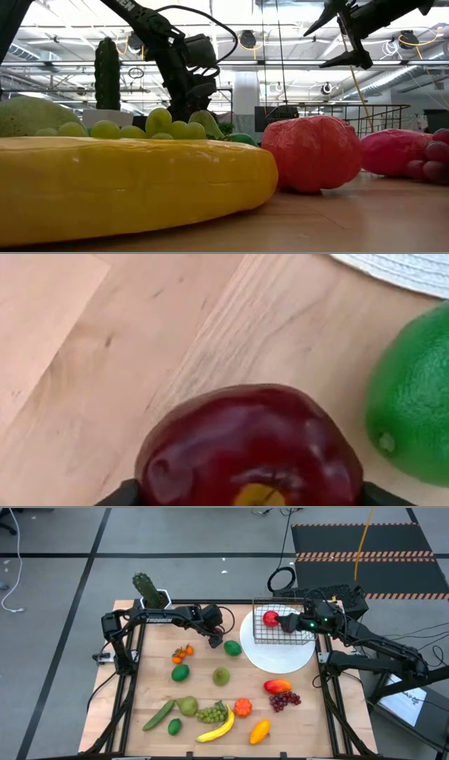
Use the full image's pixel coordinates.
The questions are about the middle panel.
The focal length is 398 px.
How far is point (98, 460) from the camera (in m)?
0.16
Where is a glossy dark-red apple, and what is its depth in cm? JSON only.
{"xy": [248, 498], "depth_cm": 9.0}
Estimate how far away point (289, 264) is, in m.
0.18
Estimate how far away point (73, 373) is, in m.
0.17
